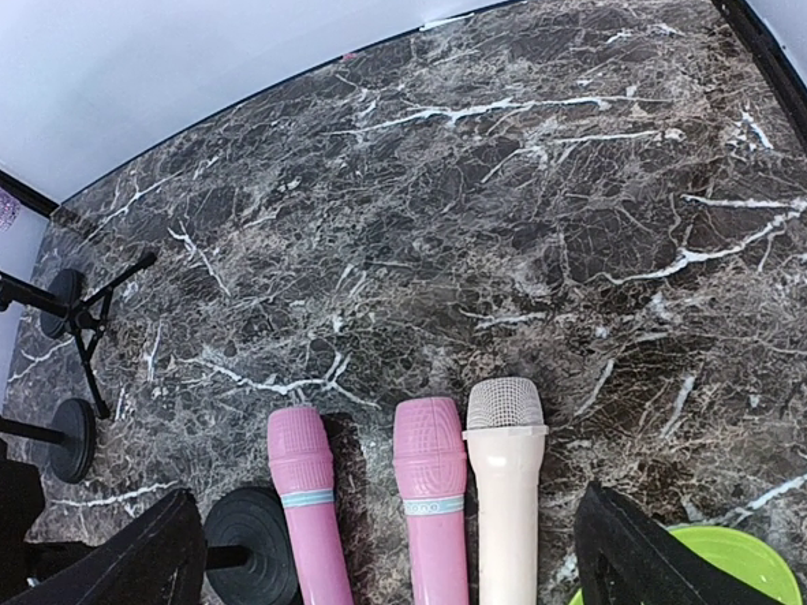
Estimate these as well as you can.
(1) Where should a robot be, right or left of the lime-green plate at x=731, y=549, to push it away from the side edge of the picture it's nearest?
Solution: Right.
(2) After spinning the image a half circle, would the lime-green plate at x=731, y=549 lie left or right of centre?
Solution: Left.
